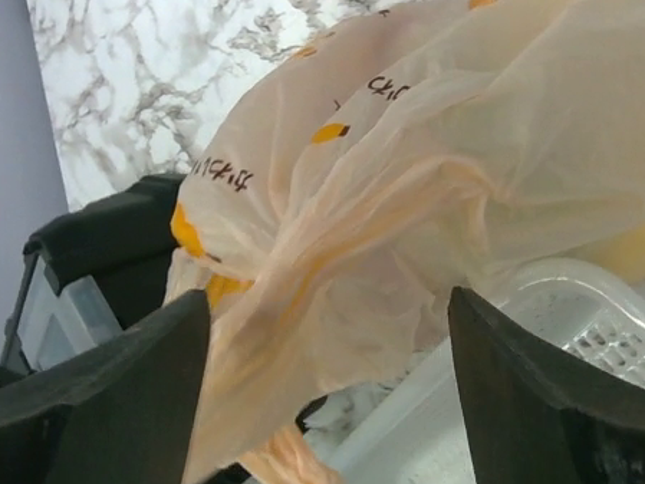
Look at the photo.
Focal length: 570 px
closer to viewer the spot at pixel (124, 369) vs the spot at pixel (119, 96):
spot at pixel (124, 369)
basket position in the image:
(443, 468)
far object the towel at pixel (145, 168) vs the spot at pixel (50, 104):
Towel not visible
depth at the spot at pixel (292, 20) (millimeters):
450
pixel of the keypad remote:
No keypad remote visible
